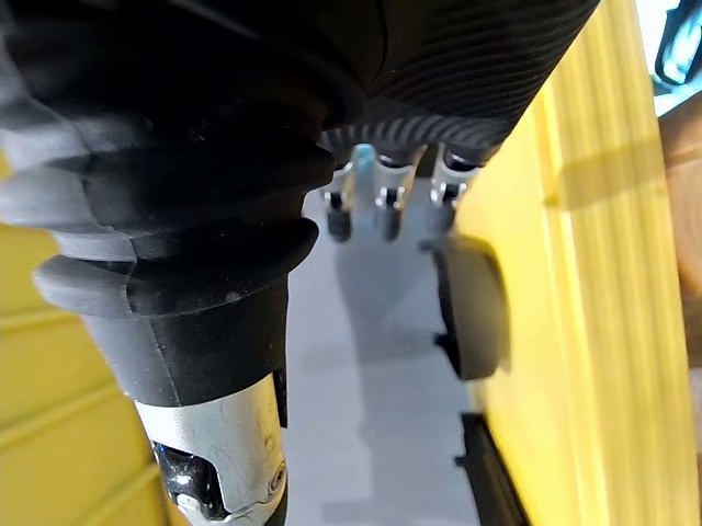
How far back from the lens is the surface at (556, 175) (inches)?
9

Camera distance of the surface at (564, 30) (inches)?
3

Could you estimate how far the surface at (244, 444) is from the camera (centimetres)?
9

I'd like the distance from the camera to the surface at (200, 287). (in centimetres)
6

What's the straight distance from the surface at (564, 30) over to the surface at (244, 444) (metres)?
0.13

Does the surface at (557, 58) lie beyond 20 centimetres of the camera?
no

